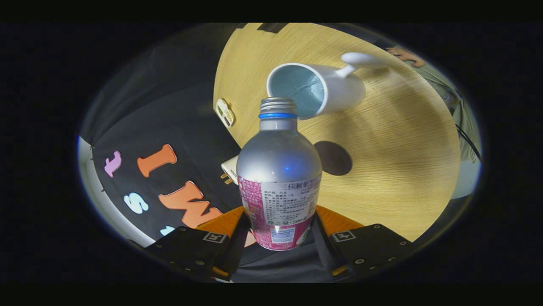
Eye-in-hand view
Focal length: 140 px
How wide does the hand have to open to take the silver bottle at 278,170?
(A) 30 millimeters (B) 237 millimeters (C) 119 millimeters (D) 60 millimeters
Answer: (D) 60 millimeters
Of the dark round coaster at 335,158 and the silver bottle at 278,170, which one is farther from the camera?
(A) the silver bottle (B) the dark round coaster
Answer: (B) the dark round coaster
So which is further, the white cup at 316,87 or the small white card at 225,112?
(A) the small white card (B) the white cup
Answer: (A) the small white card
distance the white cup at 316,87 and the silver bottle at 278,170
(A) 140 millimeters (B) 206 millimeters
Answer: (A) 140 millimeters
